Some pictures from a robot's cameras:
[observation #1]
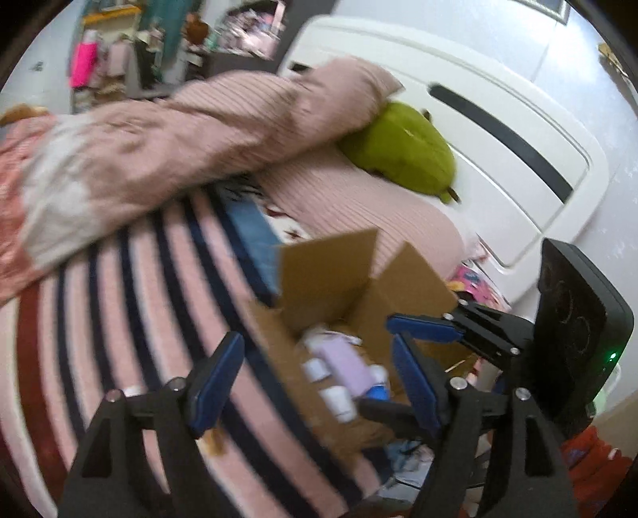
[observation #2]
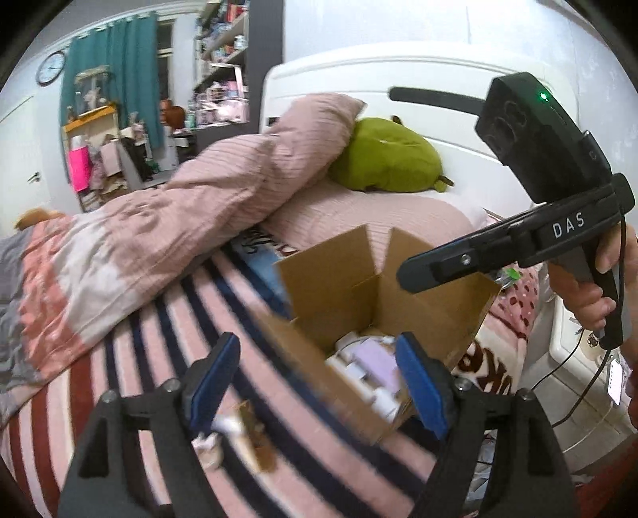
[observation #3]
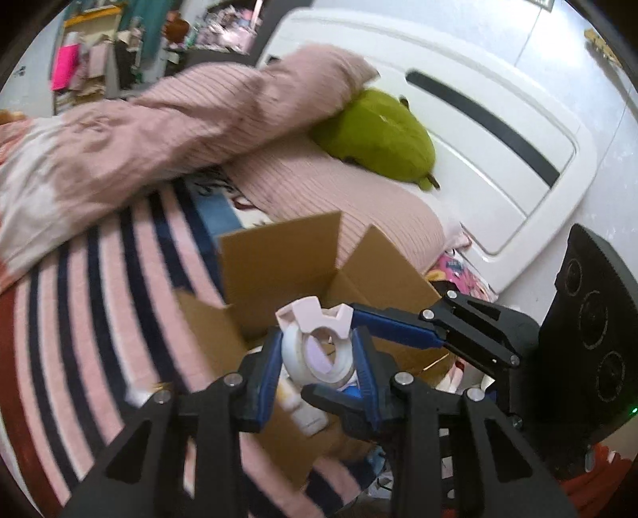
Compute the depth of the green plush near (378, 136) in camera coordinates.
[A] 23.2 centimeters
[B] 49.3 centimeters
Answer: [B] 49.3 centimeters
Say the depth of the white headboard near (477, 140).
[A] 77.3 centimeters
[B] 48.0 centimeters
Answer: [B] 48.0 centimeters
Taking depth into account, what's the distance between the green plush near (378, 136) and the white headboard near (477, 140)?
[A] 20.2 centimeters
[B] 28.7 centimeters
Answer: [B] 28.7 centimeters
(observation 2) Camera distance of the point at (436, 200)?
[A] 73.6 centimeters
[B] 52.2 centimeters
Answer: [B] 52.2 centimeters
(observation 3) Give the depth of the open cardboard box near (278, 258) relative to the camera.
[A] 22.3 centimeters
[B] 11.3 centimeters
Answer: [A] 22.3 centimeters
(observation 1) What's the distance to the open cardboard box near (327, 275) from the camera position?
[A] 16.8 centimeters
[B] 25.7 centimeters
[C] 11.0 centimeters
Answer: [B] 25.7 centimeters
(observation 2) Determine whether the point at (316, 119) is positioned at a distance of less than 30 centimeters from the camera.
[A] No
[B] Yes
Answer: [A] No
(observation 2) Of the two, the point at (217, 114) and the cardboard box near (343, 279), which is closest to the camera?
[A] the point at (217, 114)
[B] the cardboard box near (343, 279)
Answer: [B] the cardboard box near (343, 279)
